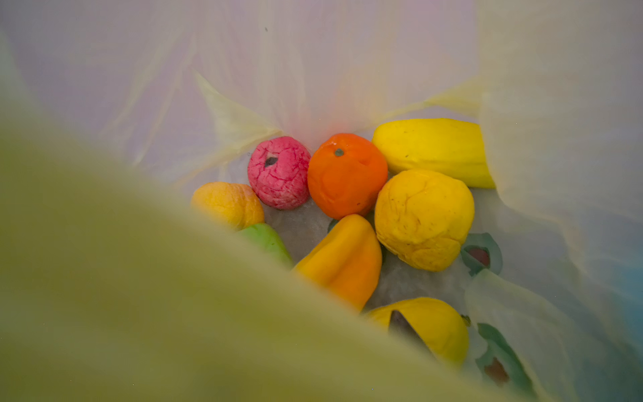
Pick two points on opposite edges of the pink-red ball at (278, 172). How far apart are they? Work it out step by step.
Physical size ≈ 6.6 cm
Endpoints: (277, 208), (280, 137)
Size in pixels = √((280 − 277)² + (208 − 137)²) = 71 px
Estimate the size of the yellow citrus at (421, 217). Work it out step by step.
Physical size ≈ 6.7 cm
Endpoints: (405, 262), (439, 172)
Size in pixels = √((439 − 405)² + (262 − 172)²) = 96 px
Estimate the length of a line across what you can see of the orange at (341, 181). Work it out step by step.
Physical size ≈ 7.3 cm
Endpoints: (325, 213), (365, 138)
Size in pixels = √((365 − 325)² + (213 − 138)²) = 85 px
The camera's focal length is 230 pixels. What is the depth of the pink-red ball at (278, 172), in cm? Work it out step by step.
Depth = focal length × physical size / size in pixels = 230 × 6.6 / 71 = 21.4 cm
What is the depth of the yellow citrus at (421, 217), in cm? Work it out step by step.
Depth = focal length × physical size / size in pixels = 230 × 6.7 / 96 = 16.1 cm
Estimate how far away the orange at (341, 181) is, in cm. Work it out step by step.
Depth = focal length × physical size / size in pixels = 230 × 7.3 / 85 = 19.8 cm
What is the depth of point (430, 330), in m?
0.125
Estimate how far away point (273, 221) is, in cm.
24.8
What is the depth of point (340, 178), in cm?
19.0
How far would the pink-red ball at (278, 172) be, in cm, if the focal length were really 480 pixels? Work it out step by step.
Depth = focal length × physical size / size in pixels = 480 × 6.6 / 71 = 44.6 cm
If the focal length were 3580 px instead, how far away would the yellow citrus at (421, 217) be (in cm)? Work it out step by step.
Depth = focal length × physical size / size in pixels = 3580 × 6.7 / 96 = 249.9 cm
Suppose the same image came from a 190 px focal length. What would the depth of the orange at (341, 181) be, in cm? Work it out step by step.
Depth = focal length × physical size / size in pixels = 190 × 7.3 / 85 = 16.3 cm
